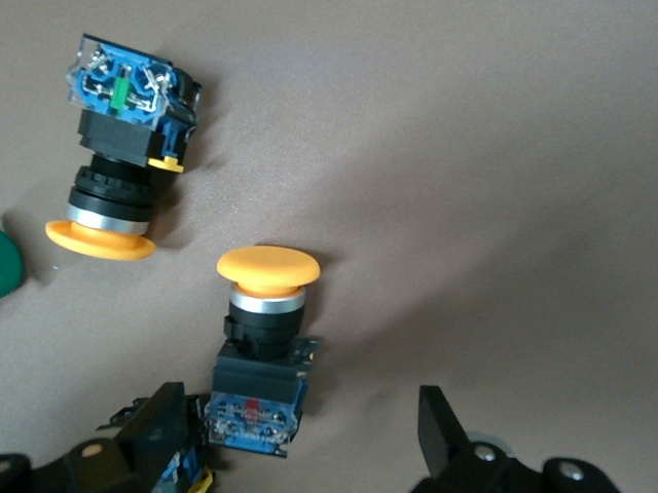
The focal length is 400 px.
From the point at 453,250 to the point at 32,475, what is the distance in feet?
0.50

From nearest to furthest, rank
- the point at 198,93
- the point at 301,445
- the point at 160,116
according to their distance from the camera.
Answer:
the point at 160,116, the point at 198,93, the point at 301,445

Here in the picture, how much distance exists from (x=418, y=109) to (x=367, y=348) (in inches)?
4.05

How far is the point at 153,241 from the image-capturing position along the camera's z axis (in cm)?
17.8

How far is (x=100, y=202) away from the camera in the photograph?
0.14 metres

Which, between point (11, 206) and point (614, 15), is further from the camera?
point (11, 206)

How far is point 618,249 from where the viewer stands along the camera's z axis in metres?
0.16

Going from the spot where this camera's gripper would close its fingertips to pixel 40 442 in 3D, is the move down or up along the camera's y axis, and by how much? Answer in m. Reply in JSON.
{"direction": "down", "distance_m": 0.039}

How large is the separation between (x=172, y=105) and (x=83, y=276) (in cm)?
9.6

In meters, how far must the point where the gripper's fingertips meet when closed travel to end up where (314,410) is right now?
0.02

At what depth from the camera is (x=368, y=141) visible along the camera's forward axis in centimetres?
16.2

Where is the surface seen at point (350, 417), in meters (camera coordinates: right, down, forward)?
(0.008, 0.077, 0.181)

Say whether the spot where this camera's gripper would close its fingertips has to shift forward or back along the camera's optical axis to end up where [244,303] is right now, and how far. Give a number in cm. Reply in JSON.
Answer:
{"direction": "back", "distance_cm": 1.9}

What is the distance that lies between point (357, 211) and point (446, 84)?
0.06m

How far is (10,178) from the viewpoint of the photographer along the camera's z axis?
0.594 ft

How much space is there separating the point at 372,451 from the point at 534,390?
76 mm

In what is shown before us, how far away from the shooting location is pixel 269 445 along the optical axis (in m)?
0.15

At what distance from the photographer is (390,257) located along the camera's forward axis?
168mm

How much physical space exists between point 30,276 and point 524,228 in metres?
0.22

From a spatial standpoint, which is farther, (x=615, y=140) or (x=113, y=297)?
(x=113, y=297)

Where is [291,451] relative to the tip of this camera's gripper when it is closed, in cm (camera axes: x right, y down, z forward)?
(-0.8, 3.6, 2.2)

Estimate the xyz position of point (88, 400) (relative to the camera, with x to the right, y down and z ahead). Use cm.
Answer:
(-11.9, 7.5, 19.4)

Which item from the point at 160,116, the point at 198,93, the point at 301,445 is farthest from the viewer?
the point at 301,445

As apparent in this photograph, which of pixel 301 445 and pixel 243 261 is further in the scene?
pixel 301 445

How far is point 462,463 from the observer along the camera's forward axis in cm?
10.0

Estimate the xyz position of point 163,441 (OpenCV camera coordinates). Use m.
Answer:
(-0.055, 0.064, 0.130)

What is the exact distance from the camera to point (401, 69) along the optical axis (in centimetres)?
15.7
